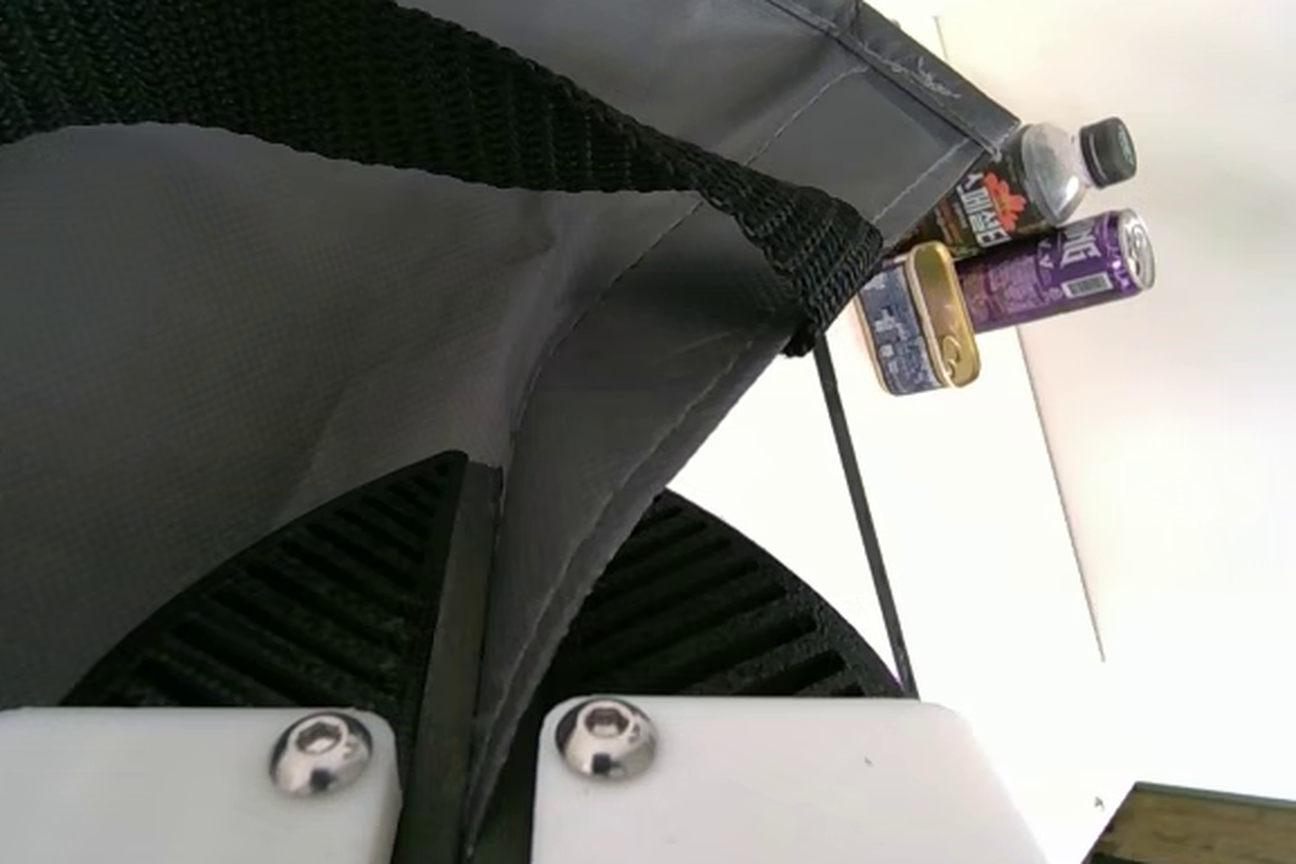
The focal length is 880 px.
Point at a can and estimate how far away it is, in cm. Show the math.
Position in the image: (1099, 261)
Opposite edges: (1046, 237), (1070, 309)
Size in pixels = √((1070 − 1046)² + (309 − 237)²) = 76 px
True size ≈ 4.7 cm
Distance from the camera = focal length × true size ÷ size in pixels = 880 × 4.7 ÷ 76 = 54.4 cm
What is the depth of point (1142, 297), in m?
0.665
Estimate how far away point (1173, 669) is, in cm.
69.3
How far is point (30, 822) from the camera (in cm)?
6.2
